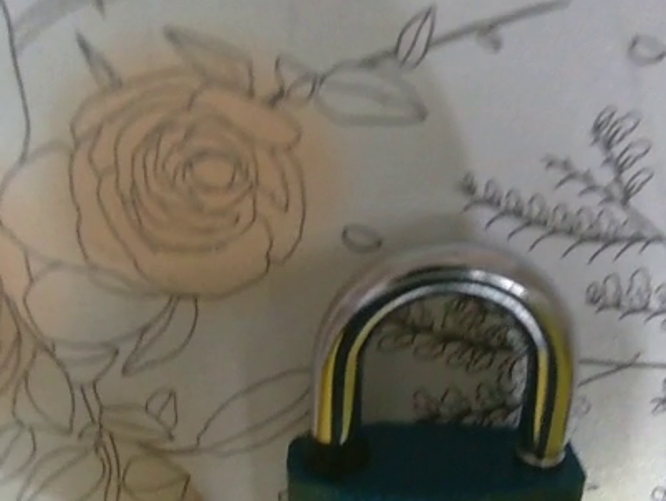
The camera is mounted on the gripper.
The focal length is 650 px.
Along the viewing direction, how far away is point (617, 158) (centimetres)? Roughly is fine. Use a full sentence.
In camera coordinates, point (617, 158) has a depth of 7 centimeters.

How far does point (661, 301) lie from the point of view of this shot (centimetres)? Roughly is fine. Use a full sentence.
From where the picture was taken, point (661, 301) is about 8 centimeters away.

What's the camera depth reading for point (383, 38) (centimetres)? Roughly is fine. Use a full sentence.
From the lens, point (383, 38) is about 7 centimeters away.

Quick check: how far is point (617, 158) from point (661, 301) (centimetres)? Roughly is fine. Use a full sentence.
The real-world distance between point (617, 158) and point (661, 301) is approximately 2 centimeters.

